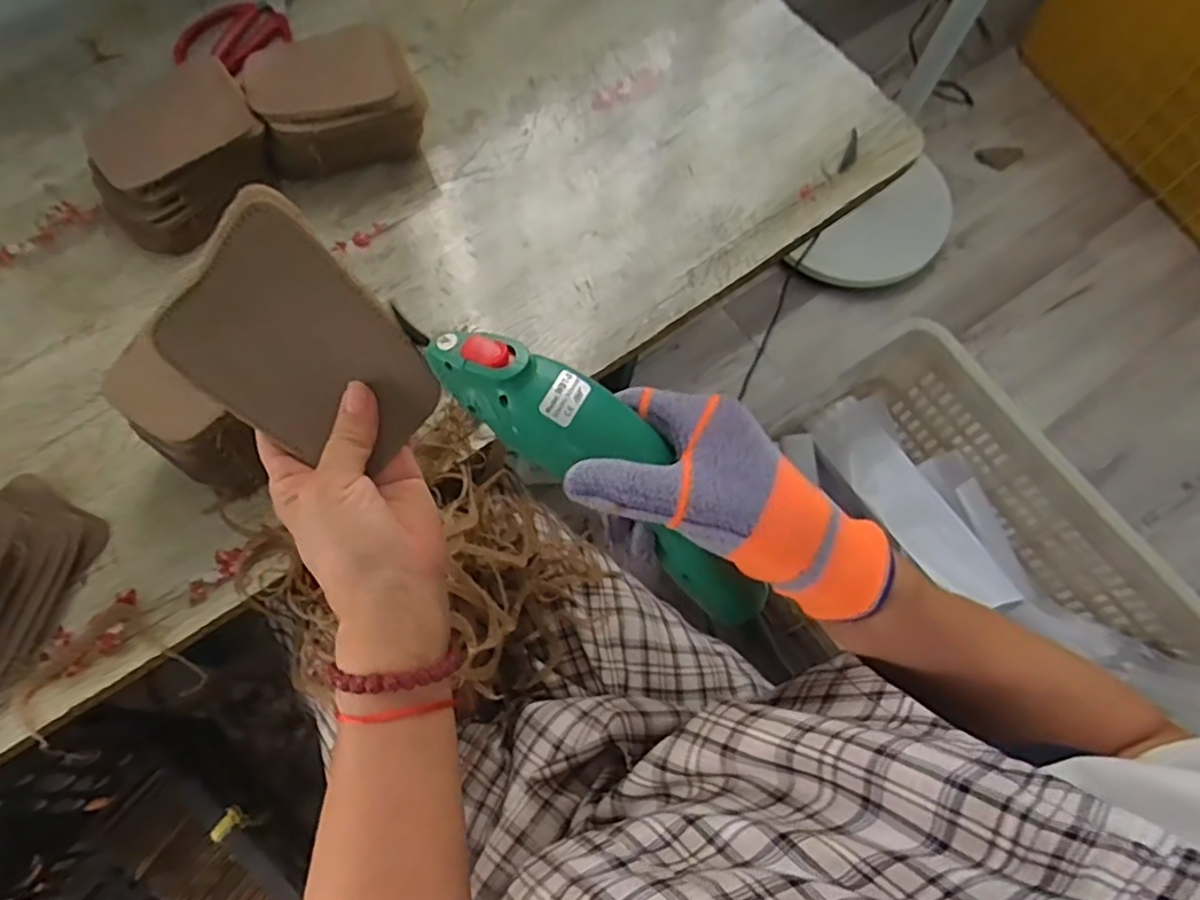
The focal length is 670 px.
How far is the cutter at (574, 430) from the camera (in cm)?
33.7
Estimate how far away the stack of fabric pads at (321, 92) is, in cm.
56.3
